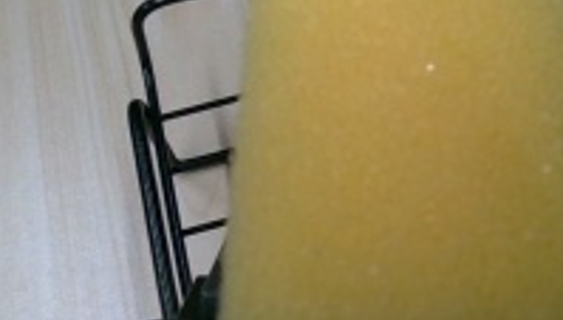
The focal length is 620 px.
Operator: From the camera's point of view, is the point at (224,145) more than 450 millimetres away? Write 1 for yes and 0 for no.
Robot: 0
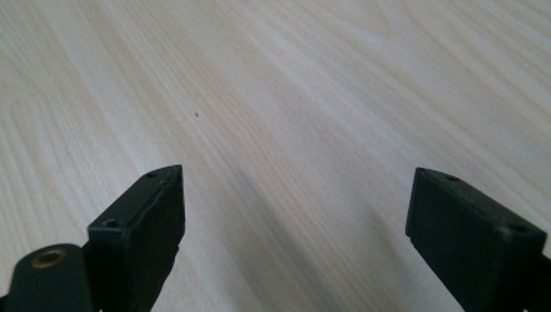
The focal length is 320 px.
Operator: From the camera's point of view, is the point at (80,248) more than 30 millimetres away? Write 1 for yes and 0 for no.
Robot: 1
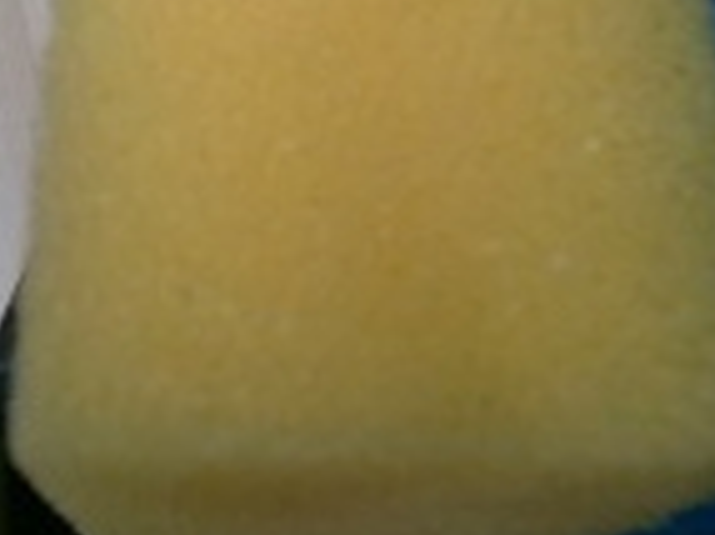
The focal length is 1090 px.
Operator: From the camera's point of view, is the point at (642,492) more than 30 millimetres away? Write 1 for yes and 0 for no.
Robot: 1
